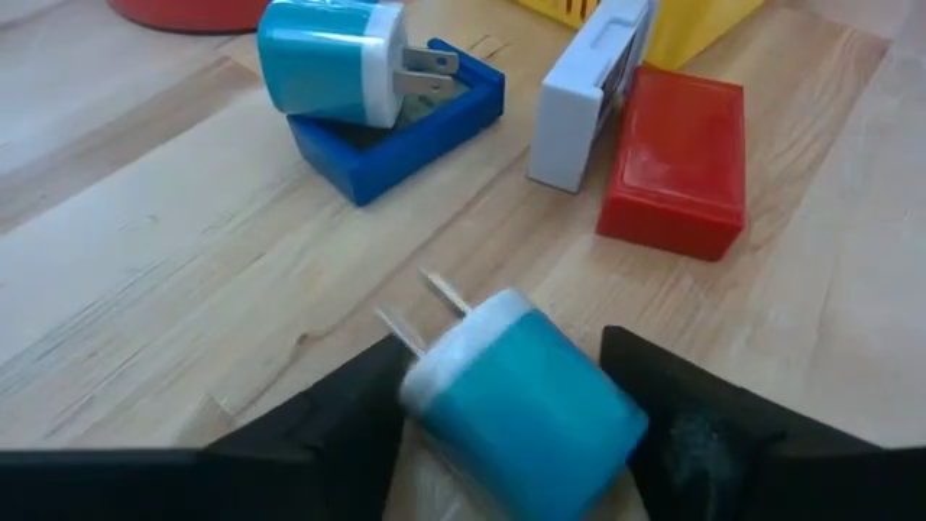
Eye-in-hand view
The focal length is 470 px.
Question: From this photo, how wide is the red flat block at x=676, y=154? I need it in centimetres.
Answer: 3.4

Question: Which object, the blue flat block at x=420, y=129 or the white block at x=588, y=89, has more distance to the camera?
Answer: blue flat block

Question: What's the distance to the red flat block at x=676, y=154 from the camera position? I need it in centimetres.
Answer: 12.9

